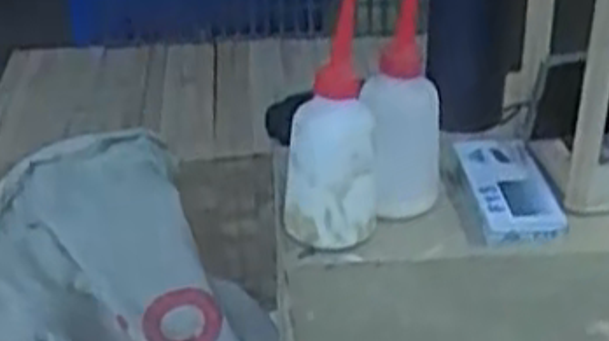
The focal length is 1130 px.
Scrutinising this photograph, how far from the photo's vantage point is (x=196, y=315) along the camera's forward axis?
111.2 cm

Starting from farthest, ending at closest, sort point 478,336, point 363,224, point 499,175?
point 499,175, point 363,224, point 478,336

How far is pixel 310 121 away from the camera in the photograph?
74.0cm

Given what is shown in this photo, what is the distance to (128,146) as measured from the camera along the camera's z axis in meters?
1.25

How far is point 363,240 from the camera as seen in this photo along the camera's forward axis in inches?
30.04

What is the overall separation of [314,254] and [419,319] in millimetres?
98

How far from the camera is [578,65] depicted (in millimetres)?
763

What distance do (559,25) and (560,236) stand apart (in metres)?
0.17

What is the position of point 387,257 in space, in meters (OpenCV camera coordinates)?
(0.055, 0.058, 0.755)

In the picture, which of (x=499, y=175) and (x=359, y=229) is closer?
(x=359, y=229)

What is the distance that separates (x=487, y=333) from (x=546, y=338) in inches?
1.36

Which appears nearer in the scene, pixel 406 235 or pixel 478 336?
pixel 478 336

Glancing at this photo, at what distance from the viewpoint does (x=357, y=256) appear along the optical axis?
0.76 meters

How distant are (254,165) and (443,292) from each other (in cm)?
84.4

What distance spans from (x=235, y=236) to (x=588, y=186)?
91.9cm

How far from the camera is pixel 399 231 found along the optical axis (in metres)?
0.80

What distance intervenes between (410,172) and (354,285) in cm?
10.4

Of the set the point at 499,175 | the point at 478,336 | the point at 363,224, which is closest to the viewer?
the point at 478,336

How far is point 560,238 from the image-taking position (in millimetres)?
786

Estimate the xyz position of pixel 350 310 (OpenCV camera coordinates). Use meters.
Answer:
(0.028, 0.085, 0.683)

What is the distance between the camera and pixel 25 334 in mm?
1179

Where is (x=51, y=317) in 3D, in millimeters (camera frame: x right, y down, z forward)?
(-260, 151, 1145)
